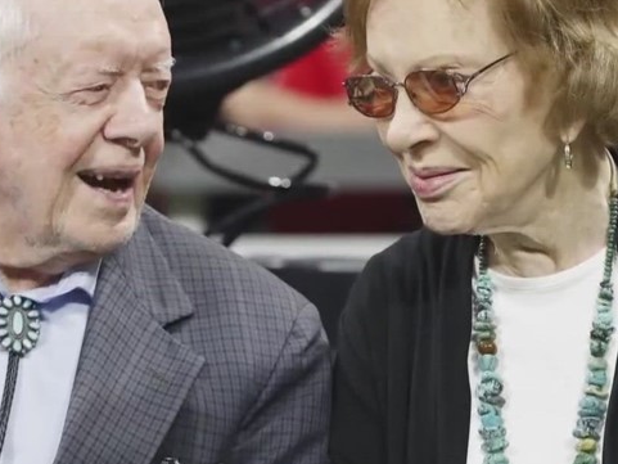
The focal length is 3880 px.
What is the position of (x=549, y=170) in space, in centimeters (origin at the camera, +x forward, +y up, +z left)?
(350, 6, -22)

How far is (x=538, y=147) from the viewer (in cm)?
345

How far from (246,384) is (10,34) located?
37 centimetres

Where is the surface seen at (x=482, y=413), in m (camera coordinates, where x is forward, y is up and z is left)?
(3.52, -0.16, -0.16)

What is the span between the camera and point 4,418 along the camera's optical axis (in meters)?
3.42

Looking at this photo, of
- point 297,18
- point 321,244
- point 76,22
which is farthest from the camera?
point 321,244

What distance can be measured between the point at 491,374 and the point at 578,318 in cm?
10

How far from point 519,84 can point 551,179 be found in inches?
5.3

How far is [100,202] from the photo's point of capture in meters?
3.38

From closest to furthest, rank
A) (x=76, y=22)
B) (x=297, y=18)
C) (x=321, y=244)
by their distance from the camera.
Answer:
1. (x=76, y=22)
2. (x=297, y=18)
3. (x=321, y=244)

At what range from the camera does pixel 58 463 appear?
3.32 meters

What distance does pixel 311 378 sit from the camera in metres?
3.53

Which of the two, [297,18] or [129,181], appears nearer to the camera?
[129,181]

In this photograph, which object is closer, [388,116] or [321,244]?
[388,116]

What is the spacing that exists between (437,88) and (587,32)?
0.14 meters

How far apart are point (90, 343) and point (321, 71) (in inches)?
230

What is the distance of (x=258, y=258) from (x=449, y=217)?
1.21 metres

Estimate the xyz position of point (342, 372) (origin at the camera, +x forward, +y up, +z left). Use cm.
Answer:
(361, -13, -3)

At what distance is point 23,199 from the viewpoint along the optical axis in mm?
3408

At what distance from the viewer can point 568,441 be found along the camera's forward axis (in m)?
3.51

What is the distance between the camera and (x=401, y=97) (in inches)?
135

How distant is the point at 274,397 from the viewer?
3469 mm

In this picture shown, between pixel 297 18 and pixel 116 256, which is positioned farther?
pixel 297 18
